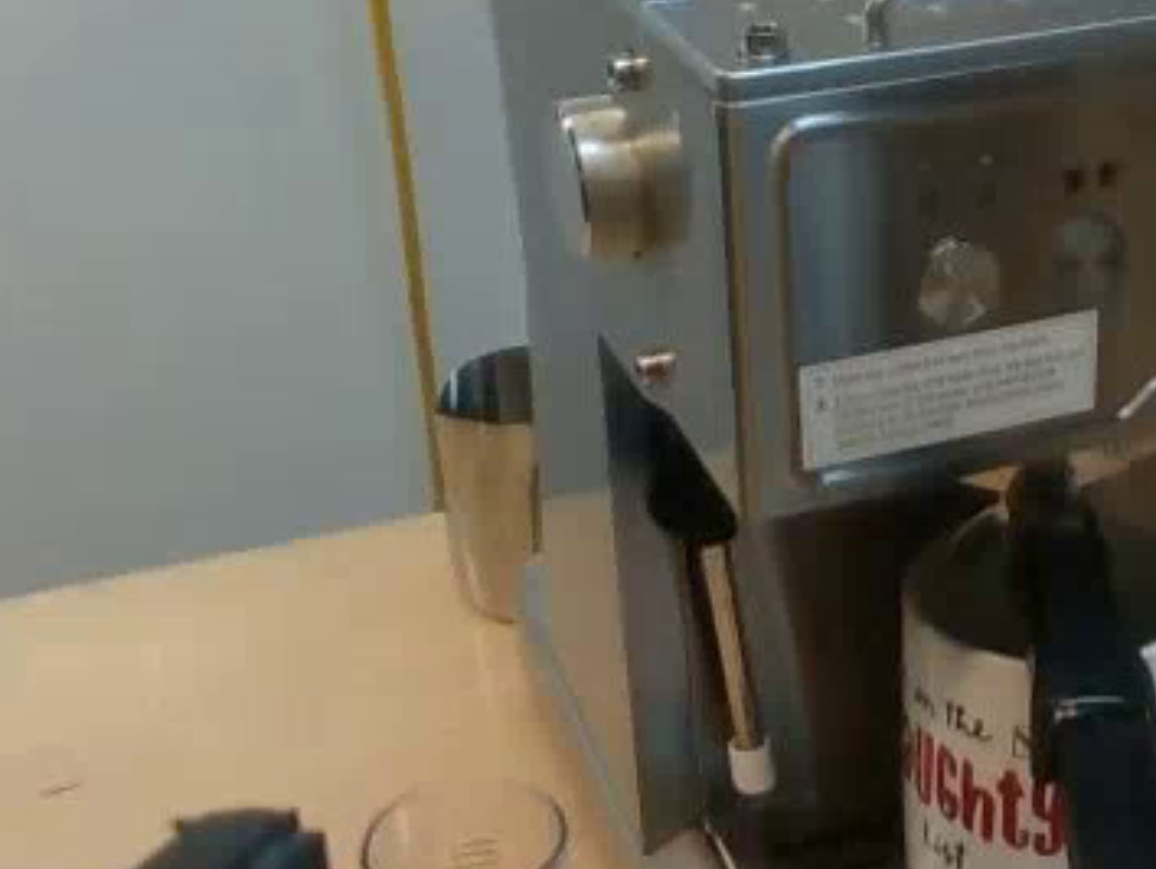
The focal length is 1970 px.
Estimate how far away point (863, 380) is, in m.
0.414
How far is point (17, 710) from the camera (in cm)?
75.2
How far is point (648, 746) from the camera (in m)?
0.584
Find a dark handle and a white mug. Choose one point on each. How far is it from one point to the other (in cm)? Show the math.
Dark handle: pixel (1095, 736), depth ≈ 40.6 cm
White mug: pixel (987, 864), depth ≈ 54.2 cm
Difference in the image plane ≈ 5.3 cm
Depth difference = 54.2 - 40.6 = 13.6 cm
Total distance = √(difference in the image plane² + depth difference²) = √(5.3² + 13.6²) = 14.6 cm
